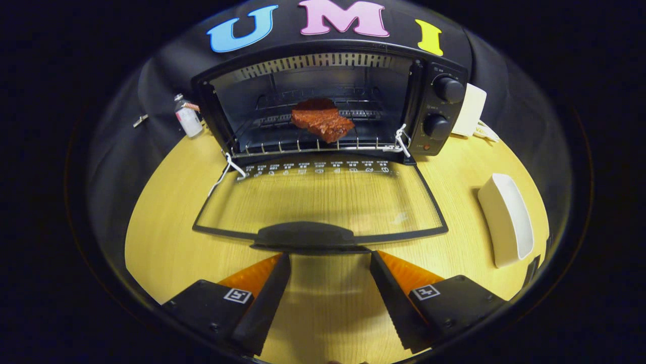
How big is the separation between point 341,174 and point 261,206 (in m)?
0.117

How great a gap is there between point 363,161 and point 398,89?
13.2 centimetres

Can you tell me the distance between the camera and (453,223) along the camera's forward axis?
0.158 meters

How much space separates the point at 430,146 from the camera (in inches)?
7.95

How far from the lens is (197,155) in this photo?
0.308m

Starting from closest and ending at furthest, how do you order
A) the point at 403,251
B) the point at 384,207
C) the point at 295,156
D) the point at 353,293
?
1. the point at 353,293
2. the point at 403,251
3. the point at 384,207
4. the point at 295,156

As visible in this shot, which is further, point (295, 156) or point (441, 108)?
point (295, 156)

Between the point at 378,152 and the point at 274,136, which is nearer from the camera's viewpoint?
the point at 378,152

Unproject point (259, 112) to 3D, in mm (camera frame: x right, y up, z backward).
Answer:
(-129, 164, -262)

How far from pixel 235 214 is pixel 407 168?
252mm

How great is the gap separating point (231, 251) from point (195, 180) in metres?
0.200

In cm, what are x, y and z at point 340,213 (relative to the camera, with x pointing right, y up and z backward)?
(1.4, -3.2, -18.4)

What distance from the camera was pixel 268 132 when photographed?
27.6cm

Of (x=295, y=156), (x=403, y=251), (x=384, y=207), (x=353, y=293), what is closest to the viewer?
(x=353, y=293)

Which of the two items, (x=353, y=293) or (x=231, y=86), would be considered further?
(x=231, y=86)

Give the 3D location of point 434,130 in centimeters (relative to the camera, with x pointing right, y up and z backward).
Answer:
(13.4, 8.4, -16.2)

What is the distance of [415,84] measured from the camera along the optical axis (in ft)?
0.419

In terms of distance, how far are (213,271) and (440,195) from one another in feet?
1.028

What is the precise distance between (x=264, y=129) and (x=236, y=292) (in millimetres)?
292

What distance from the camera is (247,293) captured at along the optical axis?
65 mm

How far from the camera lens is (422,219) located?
0.553 feet

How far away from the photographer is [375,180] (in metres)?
0.213

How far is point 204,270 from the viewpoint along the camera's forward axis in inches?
5.43
